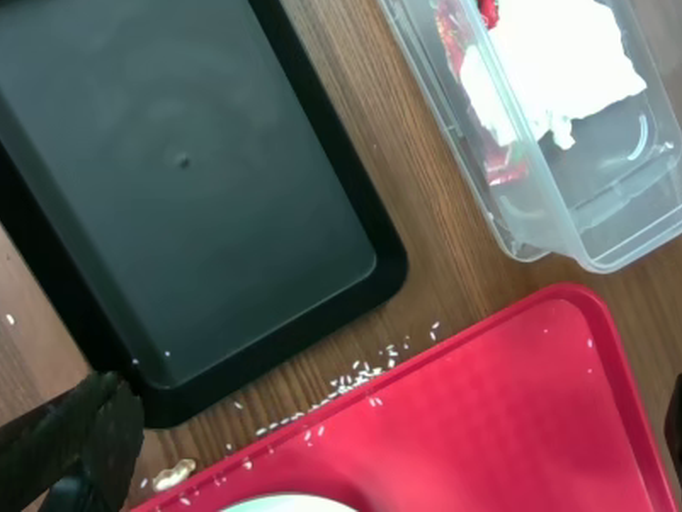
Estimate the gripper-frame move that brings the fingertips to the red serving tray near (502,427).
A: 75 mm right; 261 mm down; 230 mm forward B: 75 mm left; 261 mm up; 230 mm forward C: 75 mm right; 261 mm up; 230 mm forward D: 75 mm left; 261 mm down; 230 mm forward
A: 75 mm right; 261 mm down; 230 mm forward
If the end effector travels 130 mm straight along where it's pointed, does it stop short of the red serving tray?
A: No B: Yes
B: Yes
